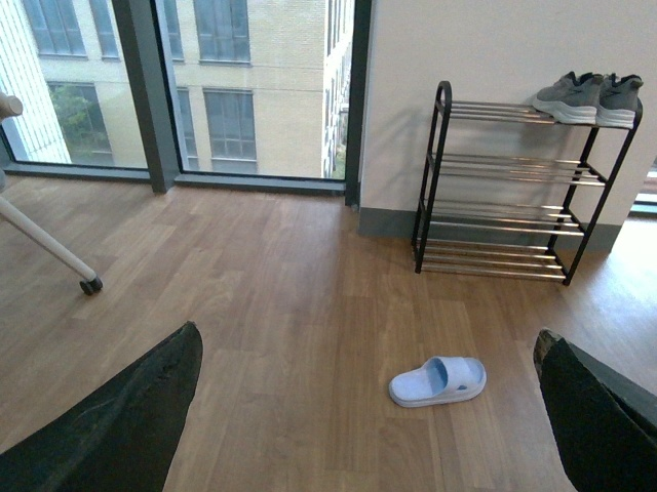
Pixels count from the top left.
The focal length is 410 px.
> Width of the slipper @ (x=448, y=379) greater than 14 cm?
No
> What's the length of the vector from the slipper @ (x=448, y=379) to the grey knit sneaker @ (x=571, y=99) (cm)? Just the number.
70.9
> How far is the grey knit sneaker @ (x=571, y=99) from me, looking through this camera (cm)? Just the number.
95.2
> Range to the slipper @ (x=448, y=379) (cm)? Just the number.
82.0
